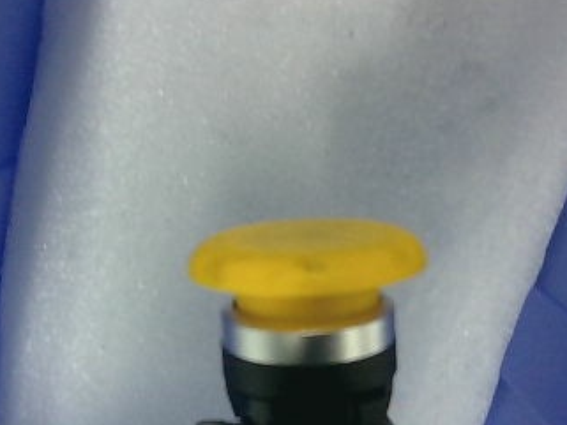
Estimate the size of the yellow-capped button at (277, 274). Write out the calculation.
True span ≈ 4.1 cm
Opposite edges: (191, 274), (414, 274)
Span in pixels = 414 − 191 = 223 px
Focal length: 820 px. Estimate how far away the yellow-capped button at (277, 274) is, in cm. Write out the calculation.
Distance = focal length × true span / span in pixels = 820 × 4.1 / 223 = 15.1 cm
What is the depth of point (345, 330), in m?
0.145
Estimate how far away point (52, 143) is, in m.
0.250
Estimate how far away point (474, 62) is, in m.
0.250
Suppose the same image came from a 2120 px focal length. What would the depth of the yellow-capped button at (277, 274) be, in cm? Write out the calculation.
Distance = focal length × true span / span in pixels = 2120 × 4.1 / 223 = 39.0 cm
